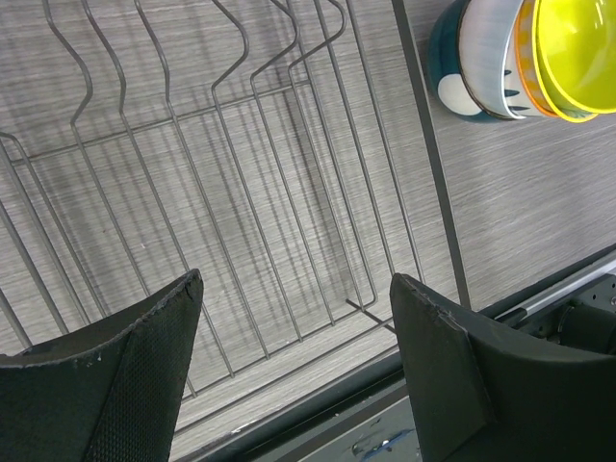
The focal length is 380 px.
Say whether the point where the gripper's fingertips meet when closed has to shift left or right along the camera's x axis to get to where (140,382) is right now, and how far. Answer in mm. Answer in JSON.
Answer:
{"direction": "left", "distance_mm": 38}

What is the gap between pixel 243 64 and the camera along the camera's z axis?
288mm

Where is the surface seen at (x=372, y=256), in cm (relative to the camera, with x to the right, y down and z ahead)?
(6.0, 2.2, 35.2)

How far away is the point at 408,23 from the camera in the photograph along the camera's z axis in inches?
8.40

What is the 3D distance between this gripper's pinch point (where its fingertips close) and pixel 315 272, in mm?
182

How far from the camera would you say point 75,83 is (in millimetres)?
248

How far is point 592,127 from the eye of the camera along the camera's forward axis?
1.480ft

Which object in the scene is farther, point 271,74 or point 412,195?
point 412,195

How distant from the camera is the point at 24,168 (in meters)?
0.242

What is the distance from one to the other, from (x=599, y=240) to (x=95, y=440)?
0.583 meters

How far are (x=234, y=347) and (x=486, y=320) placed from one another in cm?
25.0

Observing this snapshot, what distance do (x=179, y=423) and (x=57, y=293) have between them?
138 millimetres

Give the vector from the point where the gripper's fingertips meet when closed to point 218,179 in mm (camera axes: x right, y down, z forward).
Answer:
(-67, -59, 141)

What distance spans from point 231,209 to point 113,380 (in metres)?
0.226

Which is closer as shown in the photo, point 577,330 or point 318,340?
point 318,340

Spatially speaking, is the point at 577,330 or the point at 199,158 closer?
the point at 199,158

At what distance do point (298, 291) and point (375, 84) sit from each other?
19.4cm

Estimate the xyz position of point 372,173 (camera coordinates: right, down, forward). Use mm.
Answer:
(58, -54, 343)

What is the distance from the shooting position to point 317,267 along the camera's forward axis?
0.332 metres

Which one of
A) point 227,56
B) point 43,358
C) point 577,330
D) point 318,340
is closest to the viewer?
point 43,358

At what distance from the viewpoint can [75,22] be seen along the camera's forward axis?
244 mm

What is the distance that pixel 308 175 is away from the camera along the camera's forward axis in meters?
0.319

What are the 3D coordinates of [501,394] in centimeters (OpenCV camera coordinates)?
(3.6, 3.0, 6.9)

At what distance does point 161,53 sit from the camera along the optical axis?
0.222 m

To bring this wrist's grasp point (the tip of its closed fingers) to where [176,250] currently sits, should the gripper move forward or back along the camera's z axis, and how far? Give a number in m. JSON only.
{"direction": "forward", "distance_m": 0.136}

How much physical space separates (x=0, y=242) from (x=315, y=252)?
223mm

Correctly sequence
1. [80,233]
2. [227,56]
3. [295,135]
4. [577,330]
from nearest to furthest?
[80,233] → [227,56] → [295,135] → [577,330]
